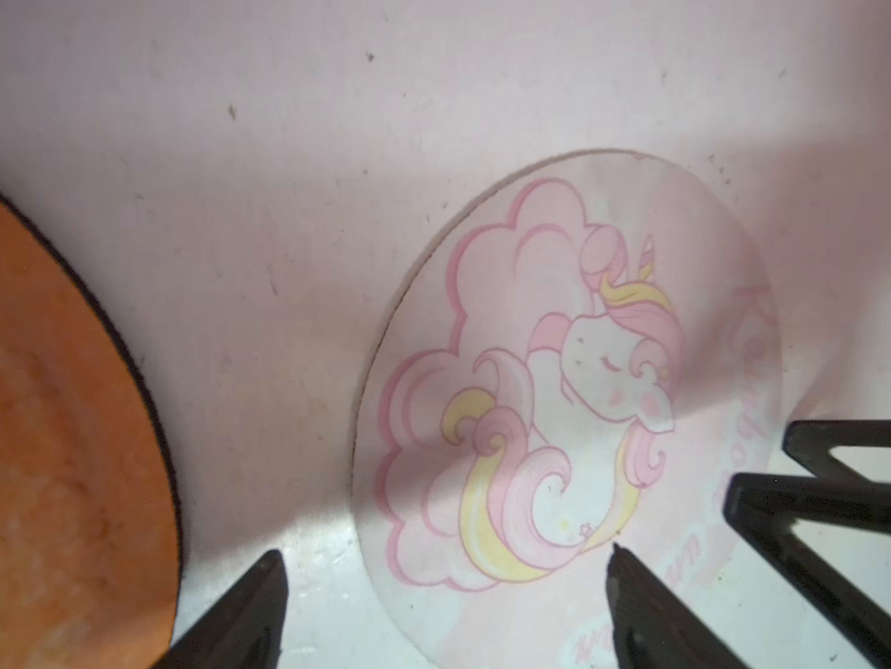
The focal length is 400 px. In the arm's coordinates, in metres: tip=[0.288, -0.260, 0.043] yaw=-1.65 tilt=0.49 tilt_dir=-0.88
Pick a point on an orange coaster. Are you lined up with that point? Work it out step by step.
Orange coaster: at (24, 507)
Going straight down, the gripper lands at: (408, 514)
Offset right in the image ≈ -0.087 m
Offset up in the image ≈ 0.020 m
Image right, in the arm's axes = (cos(yaw), sin(yaw)) = (cos(-1.65), sin(-1.65)) = (-0.079, -0.997)
Image up, in the arm's axes = (-sin(yaw), cos(yaw)) = (0.997, -0.079)
Move = offset right × image right + offset up × image up = -0.087 × (-0.079, -0.997) + 0.020 × (0.997, -0.079) = (0.027, 0.085) m
Goal = tip + move = (0.288, -0.260) + (0.027, 0.085) = (0.315, -0.175) m
Length of the move = √(0.027² + 0.085²) = 0.089 m
Lined up (within 0.02 m)? 0.089 ≥ 0.02, so no
